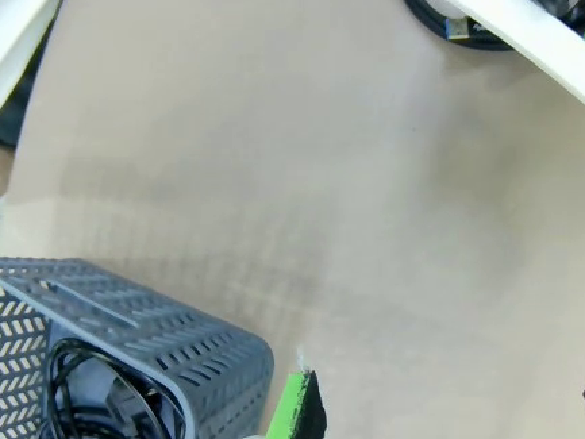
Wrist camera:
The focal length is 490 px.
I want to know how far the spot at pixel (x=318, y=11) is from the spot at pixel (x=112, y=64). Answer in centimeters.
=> 18 centimeters
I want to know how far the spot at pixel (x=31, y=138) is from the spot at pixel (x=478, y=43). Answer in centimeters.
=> 38 centimeters
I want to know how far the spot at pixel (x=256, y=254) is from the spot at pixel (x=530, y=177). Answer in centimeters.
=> 18 centimeters
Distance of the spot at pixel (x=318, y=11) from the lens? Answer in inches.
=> 13 inches
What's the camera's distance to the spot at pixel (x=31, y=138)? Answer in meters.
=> 0.41 meters
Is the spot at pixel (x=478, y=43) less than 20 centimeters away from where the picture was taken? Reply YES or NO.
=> NO
